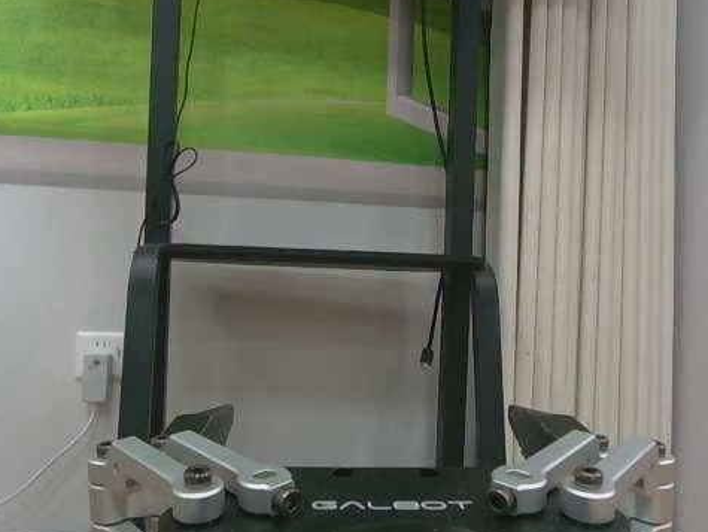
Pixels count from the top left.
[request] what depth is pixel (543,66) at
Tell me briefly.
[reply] Roughly 107.7 cm.
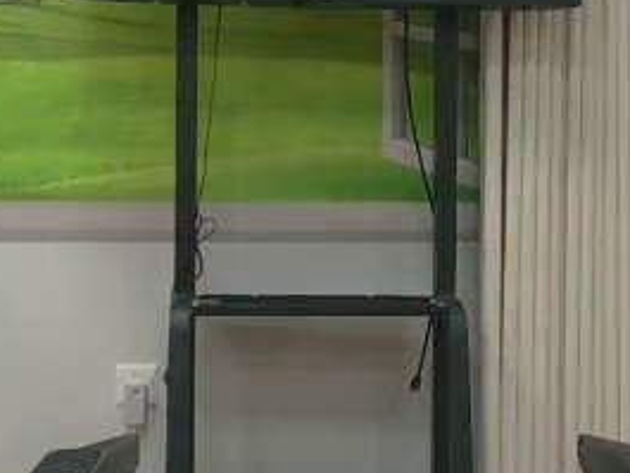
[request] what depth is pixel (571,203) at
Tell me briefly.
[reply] Roughly 188.0 cm.
